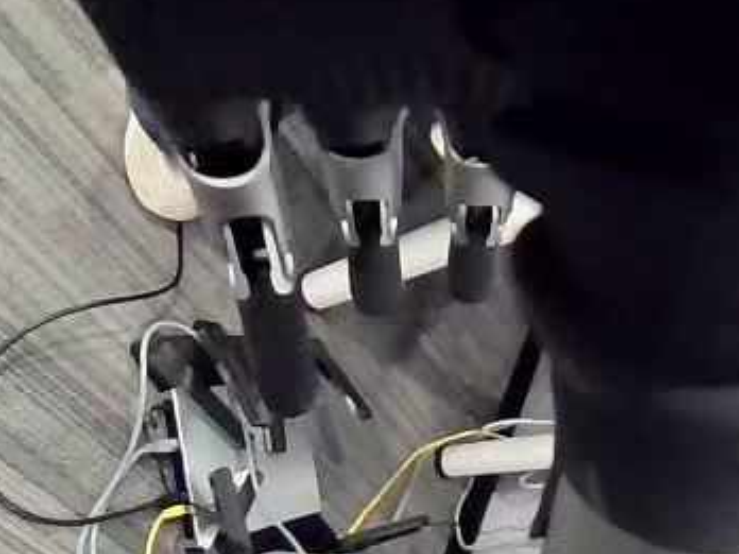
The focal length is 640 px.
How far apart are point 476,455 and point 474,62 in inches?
36.50

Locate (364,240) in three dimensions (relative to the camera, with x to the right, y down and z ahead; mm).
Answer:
(-1, -9, 173)

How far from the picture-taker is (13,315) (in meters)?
0.648

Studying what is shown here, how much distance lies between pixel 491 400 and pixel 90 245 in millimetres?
724

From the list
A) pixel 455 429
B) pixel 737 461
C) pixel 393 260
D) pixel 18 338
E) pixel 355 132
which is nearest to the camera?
pixel 737 461

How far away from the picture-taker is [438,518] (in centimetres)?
94.6

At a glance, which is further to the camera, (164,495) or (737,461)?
(164,495)

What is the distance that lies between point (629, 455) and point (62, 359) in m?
0.684

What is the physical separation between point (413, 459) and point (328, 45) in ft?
3.016

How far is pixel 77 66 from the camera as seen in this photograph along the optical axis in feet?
2.599

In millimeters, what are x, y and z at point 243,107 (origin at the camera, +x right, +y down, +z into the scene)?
(-16, -22, 92)

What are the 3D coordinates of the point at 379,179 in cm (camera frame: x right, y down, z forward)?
(0.3, -2.1, 14.4)

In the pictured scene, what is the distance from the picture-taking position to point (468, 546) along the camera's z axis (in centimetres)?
90.8

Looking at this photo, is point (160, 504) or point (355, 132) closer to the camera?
point (355, 132)

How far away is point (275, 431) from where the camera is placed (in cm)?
74.1

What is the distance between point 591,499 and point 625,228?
37 millimetres

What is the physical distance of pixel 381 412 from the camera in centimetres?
94.1

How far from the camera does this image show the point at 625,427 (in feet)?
0.201

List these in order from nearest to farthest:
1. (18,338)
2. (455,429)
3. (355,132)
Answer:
(355,132)
(18,338)
(455,429)

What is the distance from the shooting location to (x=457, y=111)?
0.067 metres

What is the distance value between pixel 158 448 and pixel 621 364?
0.684 meters

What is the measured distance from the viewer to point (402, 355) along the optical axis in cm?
101.5

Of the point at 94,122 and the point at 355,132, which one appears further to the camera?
the point at 94,122
